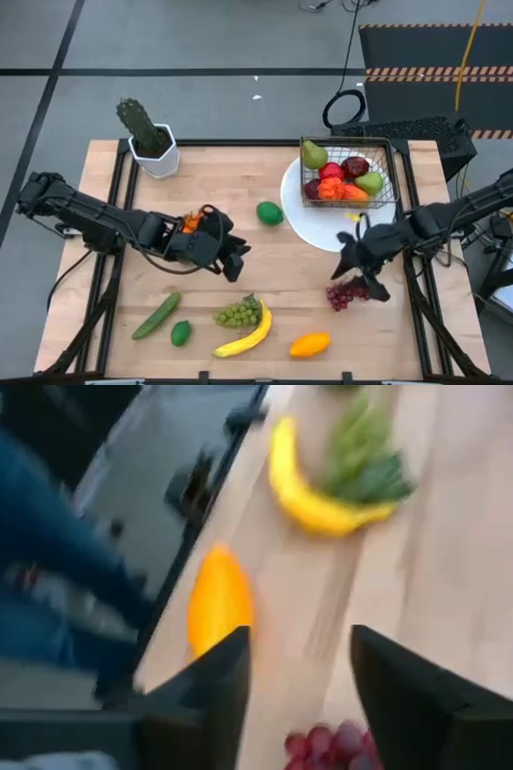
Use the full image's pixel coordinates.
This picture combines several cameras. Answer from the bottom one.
### In the camera on the hand, the purple grapes located at column 323, row 743 is how much up or down from the gripper center line?
Approximately 12.5 cm down.

### The gripper needs to line up with the purple grapes located at column 323, row 743; what side-to-side move does that take?
That's 2.7 cm to the right.

### How far does the hand have to reach forward to get level with the purple grapes located at column 323, row 743?
7.9 cm.

